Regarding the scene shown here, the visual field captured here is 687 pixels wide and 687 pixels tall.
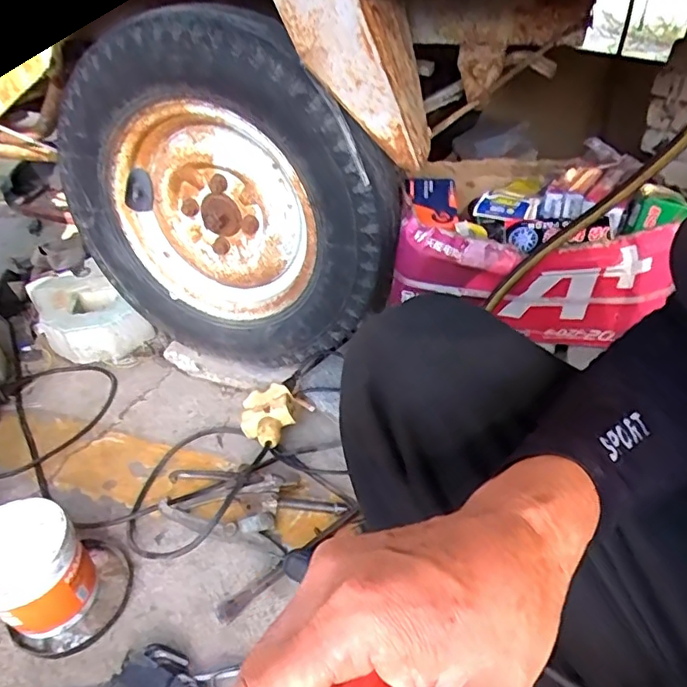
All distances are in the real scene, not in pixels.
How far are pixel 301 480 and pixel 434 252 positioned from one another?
37.1cm

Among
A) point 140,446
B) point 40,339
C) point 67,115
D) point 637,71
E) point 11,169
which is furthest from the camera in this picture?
point 11,169

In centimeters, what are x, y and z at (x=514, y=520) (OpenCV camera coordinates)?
(6.9, 7.1, 22.8)

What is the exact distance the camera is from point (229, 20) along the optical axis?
0.728 meters

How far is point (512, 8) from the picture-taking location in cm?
70.8

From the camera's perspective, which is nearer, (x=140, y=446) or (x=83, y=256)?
(x=140, y=446)

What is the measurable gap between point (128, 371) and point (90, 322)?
10.8 centimetres

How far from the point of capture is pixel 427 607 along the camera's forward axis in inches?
7.54

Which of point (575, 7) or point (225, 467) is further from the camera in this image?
point (225, 467)

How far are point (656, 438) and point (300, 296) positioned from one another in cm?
62.8

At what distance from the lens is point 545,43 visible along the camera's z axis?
2.397ft

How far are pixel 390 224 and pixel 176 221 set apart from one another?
0.336 m

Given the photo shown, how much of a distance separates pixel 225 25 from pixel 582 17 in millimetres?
432

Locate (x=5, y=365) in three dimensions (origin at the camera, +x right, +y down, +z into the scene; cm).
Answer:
(-60.2, 4.0, 99.8)

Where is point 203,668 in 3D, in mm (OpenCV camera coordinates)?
(-158, 366, 623)

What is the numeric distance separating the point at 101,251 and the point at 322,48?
482 millimetres

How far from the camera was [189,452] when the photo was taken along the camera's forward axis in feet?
2.840

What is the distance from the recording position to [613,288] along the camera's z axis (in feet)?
2.475

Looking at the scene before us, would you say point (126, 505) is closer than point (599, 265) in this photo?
No

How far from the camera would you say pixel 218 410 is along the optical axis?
94.1 cm

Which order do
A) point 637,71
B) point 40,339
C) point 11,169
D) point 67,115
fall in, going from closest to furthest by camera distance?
point 67,115
point 40,339
point 637,71
point 11,169

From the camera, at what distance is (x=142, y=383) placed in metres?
0.984

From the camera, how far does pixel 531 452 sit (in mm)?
281
